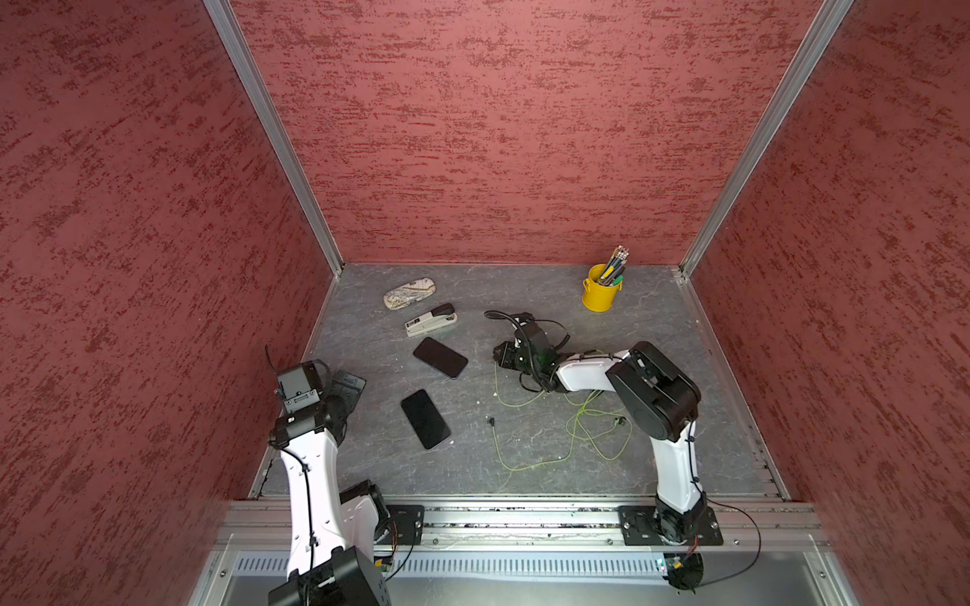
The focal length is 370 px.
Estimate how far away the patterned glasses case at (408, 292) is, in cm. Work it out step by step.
Opposite edges: (383, 305), (433, 280)
True size ~ 16.9 cm
Size in pixels = sqrt((433 - 383)**2 + (305 - 280)**2) = 56 px
Depth = focal length * true size / size in pixels = 370 * 16.9 / 56 = 111.7 cm
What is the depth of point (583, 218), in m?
1.12
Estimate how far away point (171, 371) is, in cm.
63.2
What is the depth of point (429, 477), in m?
0.82
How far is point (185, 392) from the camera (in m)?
0.66
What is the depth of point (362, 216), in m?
1.12
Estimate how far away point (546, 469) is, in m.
0.83
